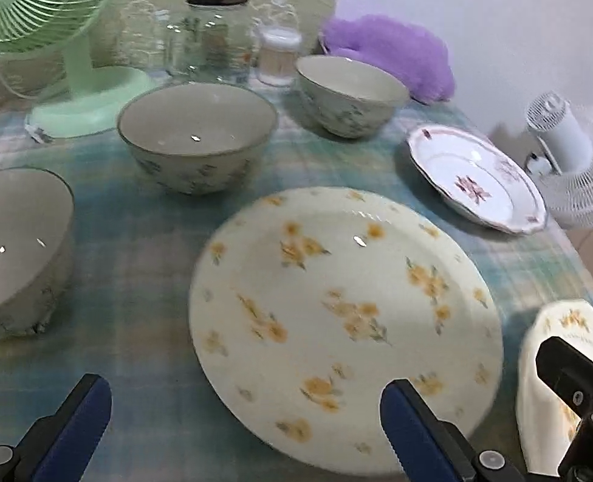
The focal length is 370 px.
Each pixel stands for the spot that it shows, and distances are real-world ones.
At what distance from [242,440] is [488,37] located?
75.9 cm

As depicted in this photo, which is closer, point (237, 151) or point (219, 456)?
point (219, 456)

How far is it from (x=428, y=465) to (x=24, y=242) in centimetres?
26.3

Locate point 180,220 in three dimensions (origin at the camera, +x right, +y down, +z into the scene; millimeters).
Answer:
(-92, -17, 288)

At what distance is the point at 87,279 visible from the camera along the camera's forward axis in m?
0.24

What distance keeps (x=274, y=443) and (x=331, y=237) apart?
0.16m

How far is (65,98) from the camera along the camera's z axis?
373 millimetres

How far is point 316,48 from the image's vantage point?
540 millimetres

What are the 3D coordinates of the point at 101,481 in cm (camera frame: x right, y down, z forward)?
(-10.2, 12.9, 14.9)

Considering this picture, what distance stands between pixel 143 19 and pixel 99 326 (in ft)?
1.45

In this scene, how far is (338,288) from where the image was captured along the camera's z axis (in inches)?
10.22

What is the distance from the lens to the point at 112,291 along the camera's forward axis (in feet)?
0.76

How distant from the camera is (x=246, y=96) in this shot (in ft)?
1.03

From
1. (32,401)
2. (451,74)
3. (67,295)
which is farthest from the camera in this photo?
(451,74)

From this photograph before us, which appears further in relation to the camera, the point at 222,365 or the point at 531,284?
the point at 531,284

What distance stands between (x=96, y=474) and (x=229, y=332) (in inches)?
4.41

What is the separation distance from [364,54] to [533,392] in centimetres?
47.3

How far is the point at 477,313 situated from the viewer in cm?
23.3

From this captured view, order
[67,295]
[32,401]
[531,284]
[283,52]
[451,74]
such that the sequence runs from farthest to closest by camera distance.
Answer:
[451,74] > [283,52] > [531,284] > [67,295] > [32,401]

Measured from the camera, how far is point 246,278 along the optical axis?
23.1cm

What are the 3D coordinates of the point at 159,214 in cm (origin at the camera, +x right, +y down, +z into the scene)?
(-11.1, -2.3, 29.0)

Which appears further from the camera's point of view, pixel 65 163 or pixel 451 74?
pixel 451 74

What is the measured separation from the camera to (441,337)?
0.24 metres
